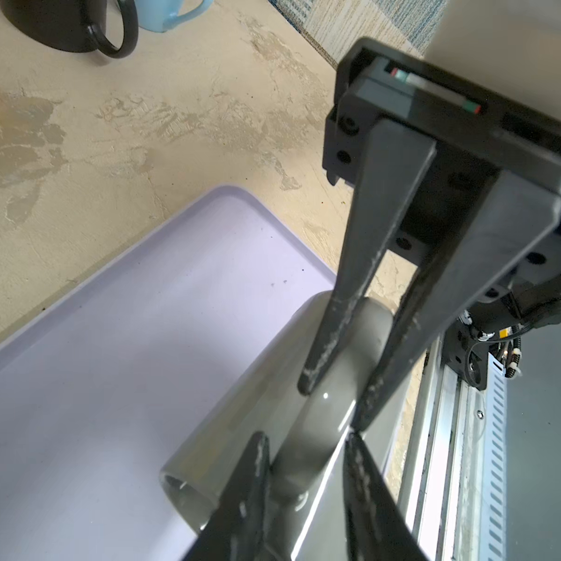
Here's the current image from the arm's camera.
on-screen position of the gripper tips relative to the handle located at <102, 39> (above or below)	below
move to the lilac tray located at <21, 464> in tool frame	15 cm left; 7 cm down; 4 cm forward
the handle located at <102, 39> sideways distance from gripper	20 cm left
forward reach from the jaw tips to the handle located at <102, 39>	29 cm
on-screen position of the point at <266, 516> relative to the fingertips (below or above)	below
